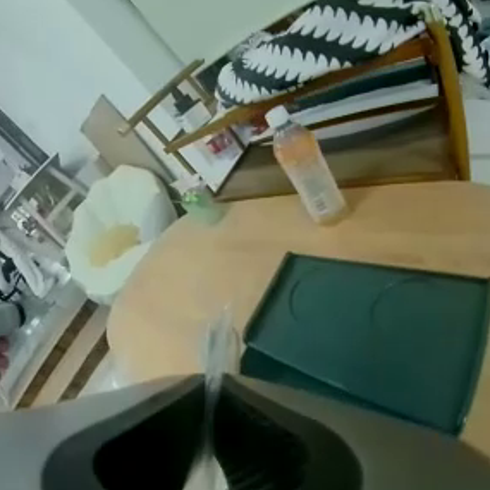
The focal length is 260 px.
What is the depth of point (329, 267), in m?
0.319
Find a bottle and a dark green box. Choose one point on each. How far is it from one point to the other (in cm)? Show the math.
Bottle: at (305, 167), depth ≈ 36.9 cm
Dark green box: at (373, 329), depth ≈ 23.8 cm
Offset in the image plane ≈ 20.6 cm
Depth offset = 36.9 - 23.8 = 13.1 cm
Total distance = √(offset in the image plane² + depth offset²) = √(20.6² + 13.1²) = 24.4 cm
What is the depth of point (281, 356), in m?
0.284
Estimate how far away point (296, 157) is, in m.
0.360
